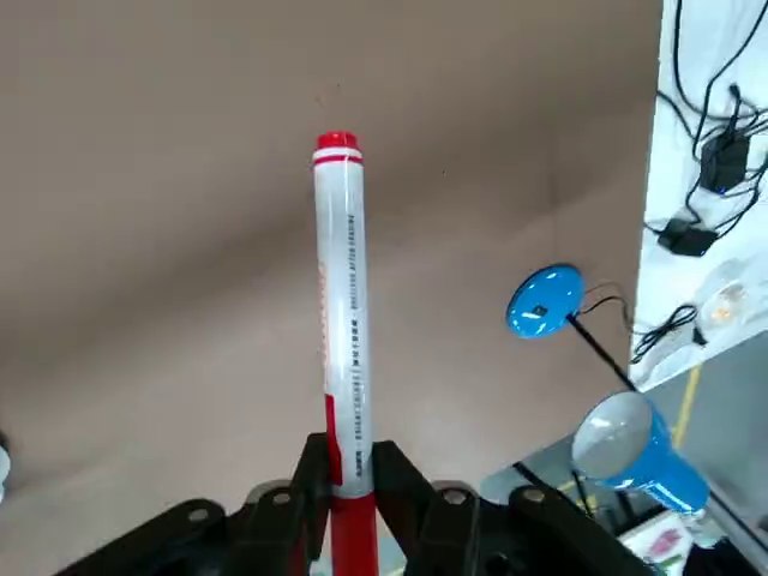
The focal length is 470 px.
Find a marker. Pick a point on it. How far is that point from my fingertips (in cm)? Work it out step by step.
Where the fingertips would meet: at (360, 452), depth: about 15.6 cm
Marker: at (337, 159), depth: about 13.8 cm
Ahead = object depth - fingertip depth = 13.8 - 15.6 = -1.8 cm
Right of the fingertips: about -0.6 cm
Down from the fingertips: about -9.3 cm
Total distance = sqrt(ahead^2 + right^2 + down^2) = sqrt((-1.8)^2 + (-0.6)^2 + (-9.3)^2) = 9.5 cm
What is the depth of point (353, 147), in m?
0.140
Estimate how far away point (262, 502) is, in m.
0.107
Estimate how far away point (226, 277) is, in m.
0.551
